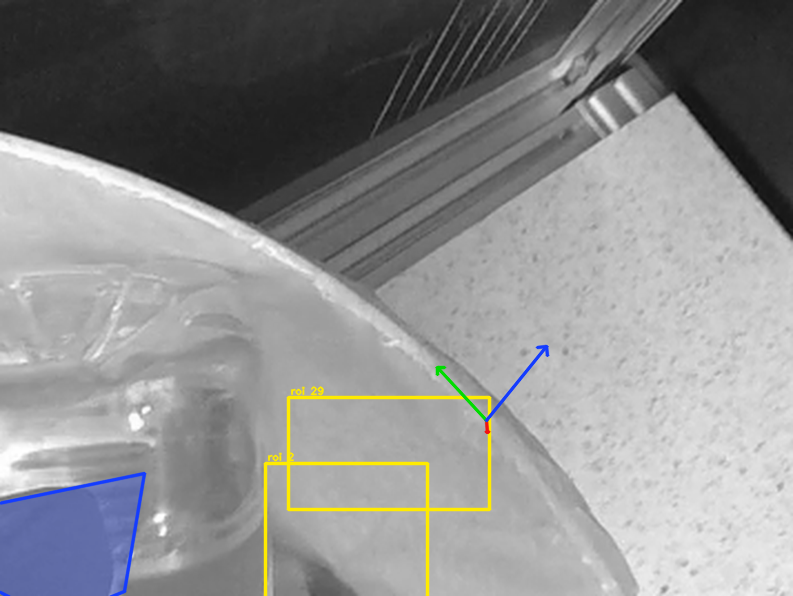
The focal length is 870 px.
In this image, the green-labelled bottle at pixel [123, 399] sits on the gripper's left.
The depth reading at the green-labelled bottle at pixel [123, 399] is 13 cm.
